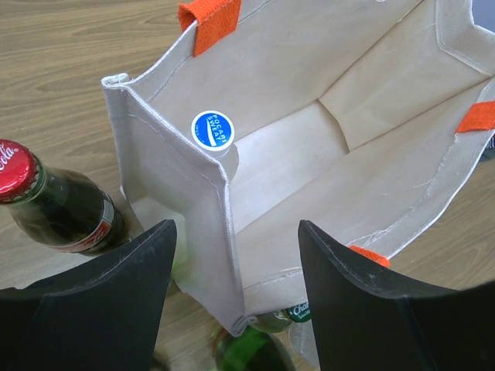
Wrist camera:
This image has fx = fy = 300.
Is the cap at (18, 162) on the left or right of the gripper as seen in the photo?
left
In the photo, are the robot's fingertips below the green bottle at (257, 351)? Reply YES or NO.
NO.
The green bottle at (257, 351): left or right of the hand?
right
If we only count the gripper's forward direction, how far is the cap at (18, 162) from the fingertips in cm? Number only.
1.1
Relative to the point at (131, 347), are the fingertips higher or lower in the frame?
Higher.
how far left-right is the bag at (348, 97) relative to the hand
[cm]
14.2 right
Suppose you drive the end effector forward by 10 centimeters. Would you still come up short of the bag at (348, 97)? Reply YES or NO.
YES.
